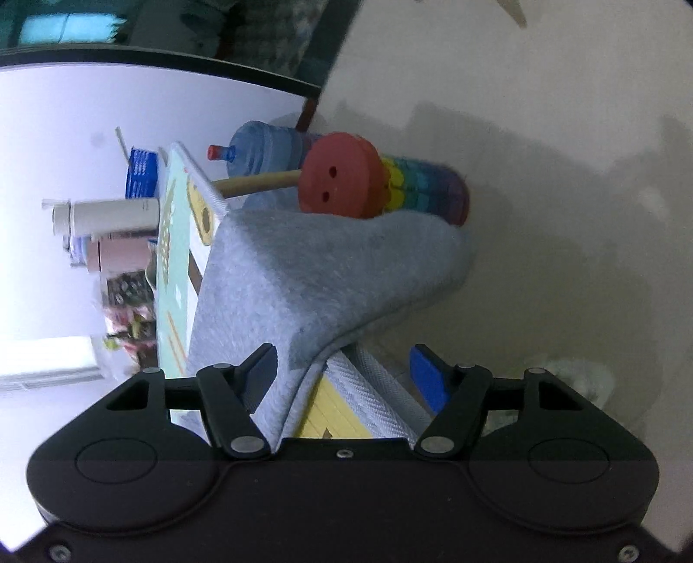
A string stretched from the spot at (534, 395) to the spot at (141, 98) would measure 129.5 cm.
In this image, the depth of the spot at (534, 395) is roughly 7.0 cm.
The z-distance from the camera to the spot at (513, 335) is 80.8 cm.
